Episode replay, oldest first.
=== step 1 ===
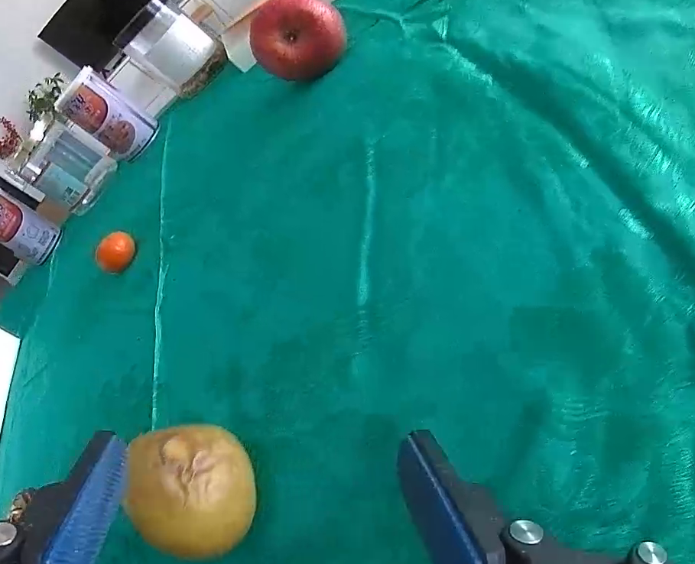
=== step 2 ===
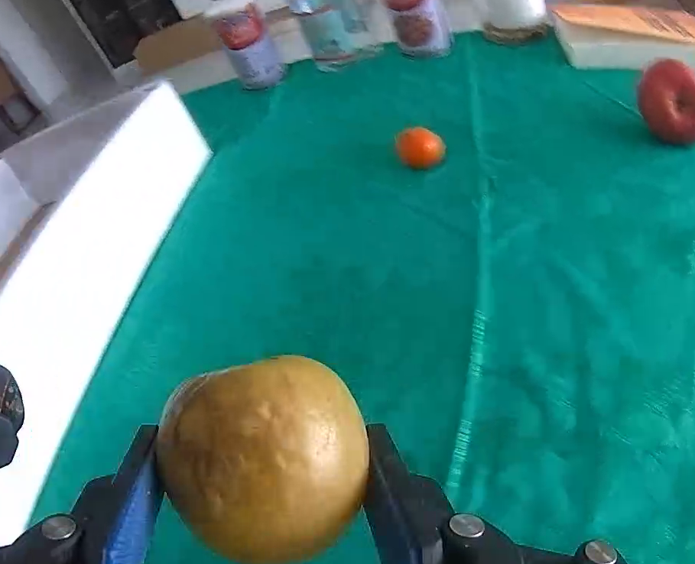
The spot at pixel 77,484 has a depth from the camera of 249 millimeters.
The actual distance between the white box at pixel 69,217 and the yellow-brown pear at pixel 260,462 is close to 300 millimeters.
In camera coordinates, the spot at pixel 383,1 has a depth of 472 millimeters.
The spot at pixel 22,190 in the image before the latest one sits 2644 millimeters from the camera.
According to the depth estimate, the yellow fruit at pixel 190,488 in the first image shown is 135 millimeters from the camera.
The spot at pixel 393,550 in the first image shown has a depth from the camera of 126 millimeters.
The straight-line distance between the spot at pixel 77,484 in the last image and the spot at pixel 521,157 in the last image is 393 millimeters.
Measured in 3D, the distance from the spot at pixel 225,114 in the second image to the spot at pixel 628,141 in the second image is 450 millimeters.
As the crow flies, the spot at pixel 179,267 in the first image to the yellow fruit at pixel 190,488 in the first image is 189 millimeters.
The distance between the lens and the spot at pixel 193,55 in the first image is 469 millimeters.
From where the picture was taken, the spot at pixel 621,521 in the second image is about 165 millimeters away.
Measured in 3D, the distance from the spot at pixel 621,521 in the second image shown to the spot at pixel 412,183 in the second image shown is 268 millimeters.
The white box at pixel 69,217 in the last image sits 304 millimeters from the camera.
